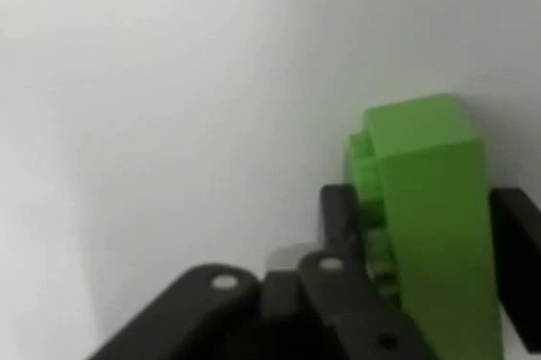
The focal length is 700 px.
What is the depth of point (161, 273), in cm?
17.6
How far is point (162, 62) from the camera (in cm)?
15.4
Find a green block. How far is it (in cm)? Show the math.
Location: (417, 172)
Opposite edges: (366, 253), (490, 239)
Apparent span = sqrt((490 - 366)^2 + (253 - 239)^2) = 125 px
Real span ≈ 2.4 cm
Depth = focal length * real span / apparent span = 700 * 2.4 / 125 = 13.4 cm
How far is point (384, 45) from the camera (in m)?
0.152
